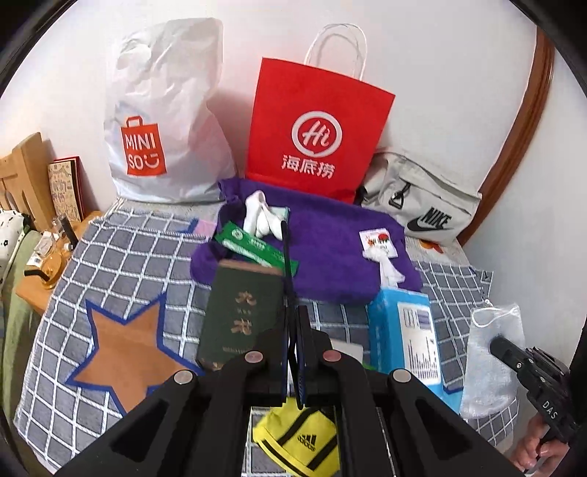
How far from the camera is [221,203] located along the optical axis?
410 mm

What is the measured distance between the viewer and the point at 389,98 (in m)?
0.285

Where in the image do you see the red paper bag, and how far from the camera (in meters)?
(316, 125), 0.331 meters

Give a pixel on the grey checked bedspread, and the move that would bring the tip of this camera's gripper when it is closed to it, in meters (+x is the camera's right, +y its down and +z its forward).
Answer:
(121, 257), offset (-0.261, -0.031, 0.149)

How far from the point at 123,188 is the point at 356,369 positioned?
0.472 meters

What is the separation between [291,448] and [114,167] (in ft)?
1.623

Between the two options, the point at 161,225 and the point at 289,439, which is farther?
the point at 161,225

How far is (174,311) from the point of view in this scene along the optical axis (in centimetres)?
25.6

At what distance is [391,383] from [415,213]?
46.0 cm

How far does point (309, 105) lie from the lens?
30.5 cm

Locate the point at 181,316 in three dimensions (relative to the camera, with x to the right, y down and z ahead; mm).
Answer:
(-136, 77, 253)

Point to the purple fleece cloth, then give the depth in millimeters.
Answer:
(330, 242), 399 millimeters

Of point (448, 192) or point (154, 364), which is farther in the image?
point (448, 192)

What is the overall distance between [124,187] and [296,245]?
1.160 ft

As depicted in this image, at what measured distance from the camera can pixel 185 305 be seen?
0.263m

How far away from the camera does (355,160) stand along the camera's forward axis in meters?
0.379

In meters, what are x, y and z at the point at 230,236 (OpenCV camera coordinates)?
(-0.086, -0.026, 0.317)

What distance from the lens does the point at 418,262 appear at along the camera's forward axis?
43.1 centimetres

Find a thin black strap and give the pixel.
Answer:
[286, 253]

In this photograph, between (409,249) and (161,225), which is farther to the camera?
(409,249)

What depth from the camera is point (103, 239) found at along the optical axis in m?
0.281
